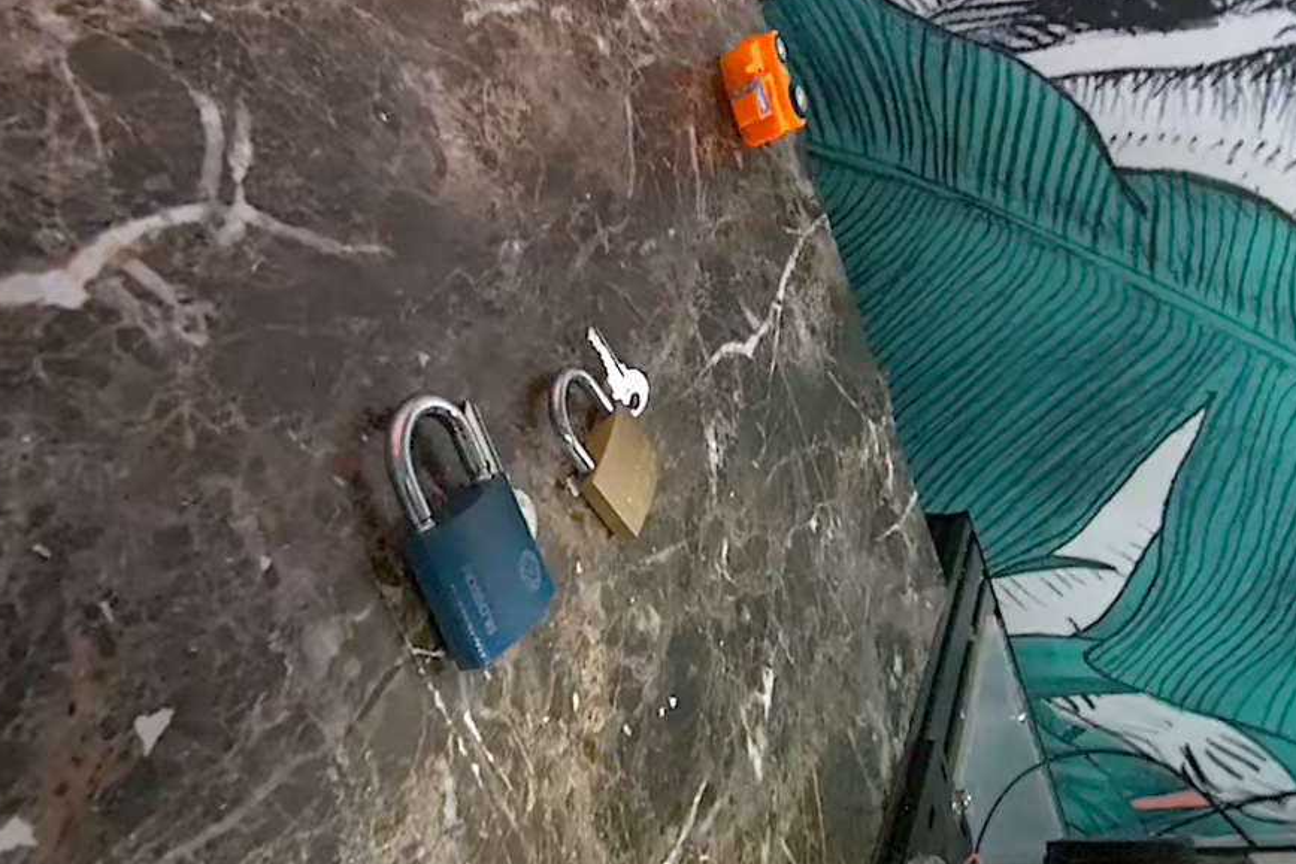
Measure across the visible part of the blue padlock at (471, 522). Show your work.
True span ≈ 3.3 cm
Edges: (403, 552), (517, 503)
Span in the image = √((517 − 403)² + (552 − 503)²) = 124 px
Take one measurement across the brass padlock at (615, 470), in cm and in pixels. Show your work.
True span ≈ 5.3 cm
Edges: (578, 368), (639, 535)
Span in the image = √((639 − 578)² + (535 − 368)²) = 178 px
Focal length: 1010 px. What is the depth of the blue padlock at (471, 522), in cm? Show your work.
Depth = focal length × true span / span in the image = 1010 × 3.3 / 124 = 26.9 cm
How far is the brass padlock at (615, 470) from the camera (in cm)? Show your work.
Depth = focal length × true span / span in the image = 1010 × 5.3 / 178 = 30.1 cm
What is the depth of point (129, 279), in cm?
19.8
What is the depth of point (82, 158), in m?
0.194
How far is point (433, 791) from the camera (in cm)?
24.0
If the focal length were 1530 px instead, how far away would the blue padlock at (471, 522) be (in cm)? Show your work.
Depth = focal length × true span / span in the image = 1530 × 3.3 / 124 = 40.7 cm
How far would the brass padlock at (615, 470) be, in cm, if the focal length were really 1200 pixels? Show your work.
Depth = focal length × true span / span in the image = 1200 × 5.3 / 178 = 35.7 cm
